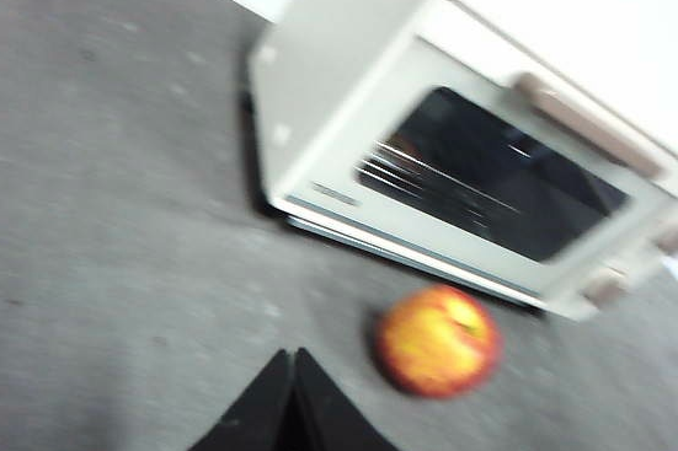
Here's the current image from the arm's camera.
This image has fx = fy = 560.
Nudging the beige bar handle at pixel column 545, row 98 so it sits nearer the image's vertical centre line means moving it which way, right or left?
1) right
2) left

2

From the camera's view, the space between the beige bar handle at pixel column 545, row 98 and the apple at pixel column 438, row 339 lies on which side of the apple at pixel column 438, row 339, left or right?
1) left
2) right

2

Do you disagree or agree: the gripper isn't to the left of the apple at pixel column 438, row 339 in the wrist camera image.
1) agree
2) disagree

2

